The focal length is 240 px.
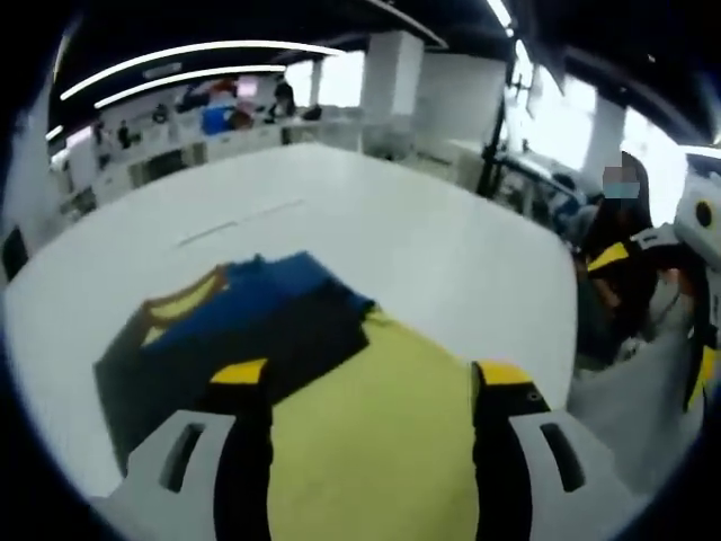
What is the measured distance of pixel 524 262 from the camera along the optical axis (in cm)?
38.6

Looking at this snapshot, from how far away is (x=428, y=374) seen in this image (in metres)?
0.204

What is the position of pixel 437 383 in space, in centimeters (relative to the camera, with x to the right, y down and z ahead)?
(6.3, 11.1, 19.6)

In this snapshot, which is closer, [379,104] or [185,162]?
[185,162]

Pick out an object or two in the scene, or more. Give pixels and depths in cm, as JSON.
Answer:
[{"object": "white table", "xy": [427, 237], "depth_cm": 40.9}, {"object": "garment", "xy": [242, 321], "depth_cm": 22.0}, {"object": "yellow template sheet", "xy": [383, 440], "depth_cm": 15.1}]

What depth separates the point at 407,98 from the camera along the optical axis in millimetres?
3465

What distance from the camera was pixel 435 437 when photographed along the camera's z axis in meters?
0.153

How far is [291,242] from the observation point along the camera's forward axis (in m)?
0.352

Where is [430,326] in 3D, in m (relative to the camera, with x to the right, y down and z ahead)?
(0.068, 0.069, 0.254)

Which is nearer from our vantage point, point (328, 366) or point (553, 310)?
point (328, 366)

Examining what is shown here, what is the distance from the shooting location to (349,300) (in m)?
0.255

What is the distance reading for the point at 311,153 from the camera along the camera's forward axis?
0.851 meters

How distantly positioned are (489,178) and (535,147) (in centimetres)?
321.2

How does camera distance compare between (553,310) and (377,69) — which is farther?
(377,69)

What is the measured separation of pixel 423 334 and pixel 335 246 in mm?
187

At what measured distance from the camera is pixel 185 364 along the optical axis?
0.541 feet

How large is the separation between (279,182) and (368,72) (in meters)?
4.210

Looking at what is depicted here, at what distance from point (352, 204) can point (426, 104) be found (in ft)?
15.458
